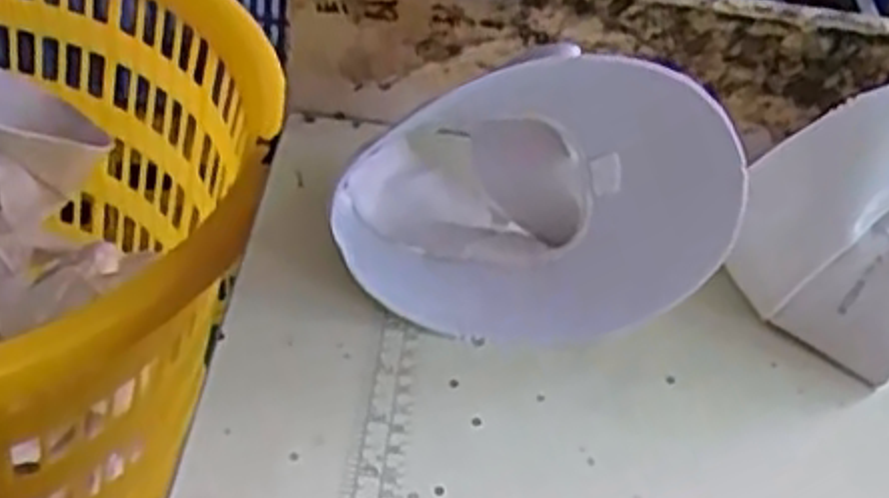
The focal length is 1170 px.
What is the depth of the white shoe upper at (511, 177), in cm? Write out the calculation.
Edge pixels: (330, 198), (747, 198)
Real size ≈ 17.7 cm
Size in pixels = 747 − 330 = 417 px
Distance = focal length × real size ÷ size in pixels = 1170 × 17.7 ÷ 417 = 49.7 cm
